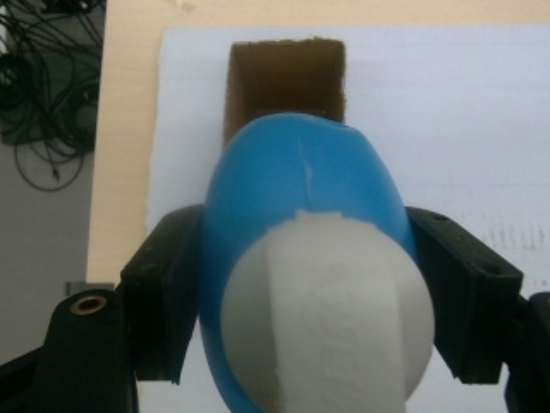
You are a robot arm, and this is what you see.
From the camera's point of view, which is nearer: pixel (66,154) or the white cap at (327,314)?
the white cap at (327,314)
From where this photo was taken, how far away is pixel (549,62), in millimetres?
456 mm
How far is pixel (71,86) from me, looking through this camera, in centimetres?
125.3 cm
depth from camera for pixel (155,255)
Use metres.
0.076 m
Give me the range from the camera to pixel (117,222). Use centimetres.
48.8 cm
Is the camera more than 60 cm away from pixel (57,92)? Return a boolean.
true
